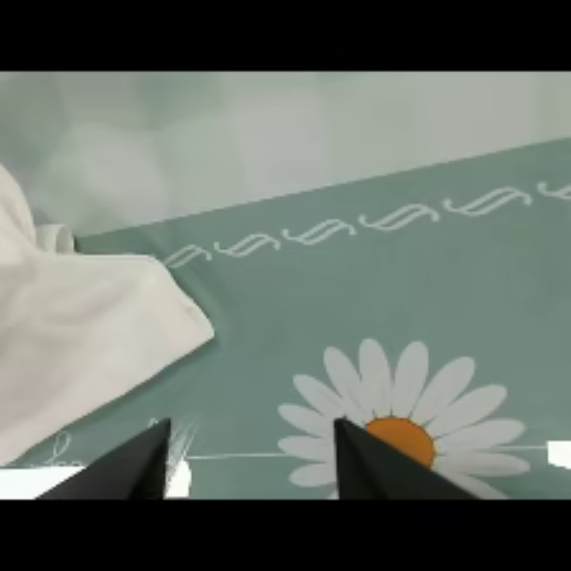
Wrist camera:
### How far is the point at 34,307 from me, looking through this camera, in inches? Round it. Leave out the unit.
13

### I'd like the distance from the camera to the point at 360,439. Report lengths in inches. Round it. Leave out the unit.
7

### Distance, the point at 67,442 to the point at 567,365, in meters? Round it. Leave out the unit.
0.29

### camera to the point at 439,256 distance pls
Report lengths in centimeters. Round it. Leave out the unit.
26

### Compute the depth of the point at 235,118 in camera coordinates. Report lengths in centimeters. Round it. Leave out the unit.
26

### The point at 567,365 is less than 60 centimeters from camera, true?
yep

